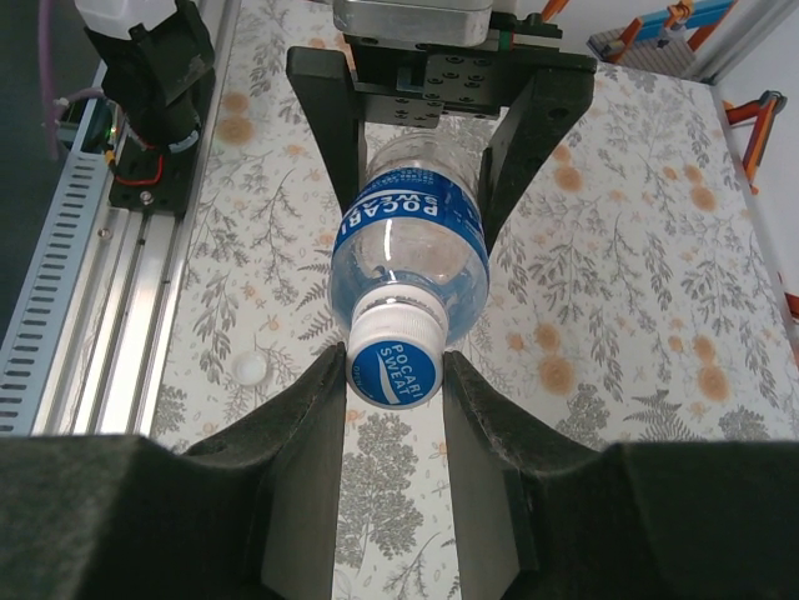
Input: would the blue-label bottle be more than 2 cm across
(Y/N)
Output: Y
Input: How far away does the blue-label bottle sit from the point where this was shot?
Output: About 16.8 cm.
